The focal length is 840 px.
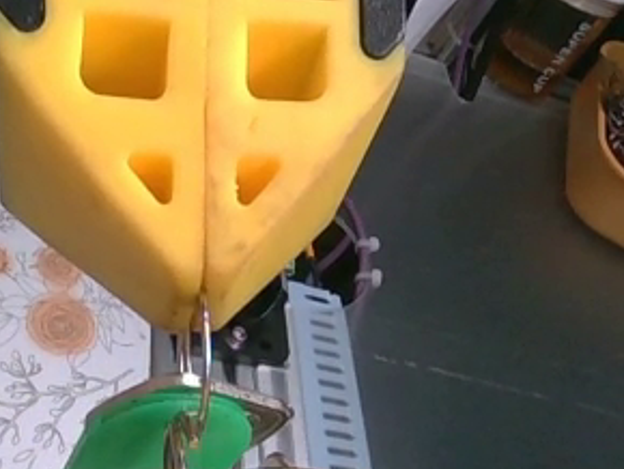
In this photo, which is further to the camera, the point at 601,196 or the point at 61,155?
the point at 601,196

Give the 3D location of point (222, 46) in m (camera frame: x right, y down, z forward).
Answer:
(-0.011, -0.022, 0.098)

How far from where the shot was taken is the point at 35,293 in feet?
1.492

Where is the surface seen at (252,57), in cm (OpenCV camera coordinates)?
(-0.7, -2.2, 10.4)

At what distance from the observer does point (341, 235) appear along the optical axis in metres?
0.604

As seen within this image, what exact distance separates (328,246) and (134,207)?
1.653 feet

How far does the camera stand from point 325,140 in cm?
9.9

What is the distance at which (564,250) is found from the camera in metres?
0.720

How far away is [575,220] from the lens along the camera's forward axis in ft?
2.489

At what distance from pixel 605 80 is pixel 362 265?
360 mm

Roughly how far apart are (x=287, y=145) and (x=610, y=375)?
595 mm

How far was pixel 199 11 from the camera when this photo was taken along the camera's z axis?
9.8cm

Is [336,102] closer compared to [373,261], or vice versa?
[336,102]

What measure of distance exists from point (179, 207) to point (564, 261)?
656mm

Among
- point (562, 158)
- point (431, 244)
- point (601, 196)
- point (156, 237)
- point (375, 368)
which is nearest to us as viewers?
point (156, 237)

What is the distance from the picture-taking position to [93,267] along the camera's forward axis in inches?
4.03

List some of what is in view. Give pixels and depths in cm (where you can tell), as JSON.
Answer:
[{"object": "paper cup", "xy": [562, 16], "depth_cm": 80.0}, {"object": "small metal ring", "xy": [188, 463]}, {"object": "green-tagged key", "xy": [143, 446]}]

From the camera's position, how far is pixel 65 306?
1.507 feet
